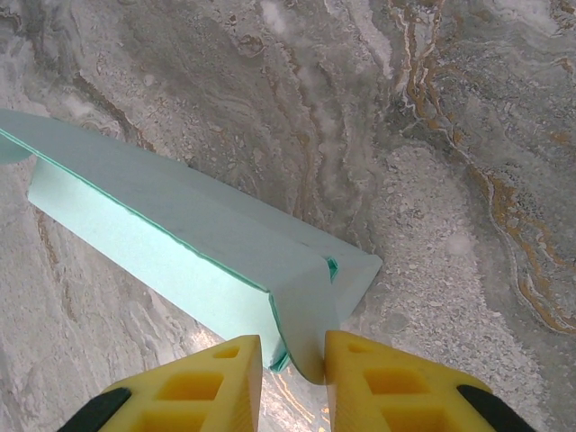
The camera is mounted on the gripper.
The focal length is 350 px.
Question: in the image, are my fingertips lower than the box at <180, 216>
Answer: yes

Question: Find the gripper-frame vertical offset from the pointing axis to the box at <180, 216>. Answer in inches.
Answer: 1.0 in up

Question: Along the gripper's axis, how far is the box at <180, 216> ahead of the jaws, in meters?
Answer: 0.032 m

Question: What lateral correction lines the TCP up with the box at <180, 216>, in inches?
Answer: 1.4 in left

